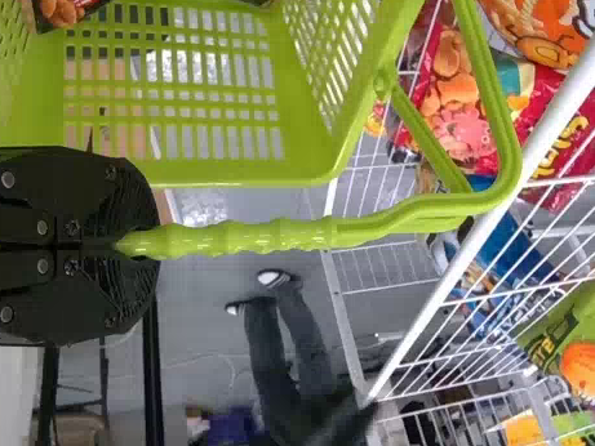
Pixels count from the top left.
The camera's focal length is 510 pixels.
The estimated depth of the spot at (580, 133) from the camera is 510 millimeters.
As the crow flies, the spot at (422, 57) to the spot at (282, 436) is 427 millimeters.
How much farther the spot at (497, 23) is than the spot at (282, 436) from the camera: 210 millimeters.
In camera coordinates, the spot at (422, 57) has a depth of 541 millimeters.
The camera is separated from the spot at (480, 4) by 465 millimeters.
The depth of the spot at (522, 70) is 504 millimeters.
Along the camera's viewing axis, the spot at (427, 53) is 534 millimeters out.
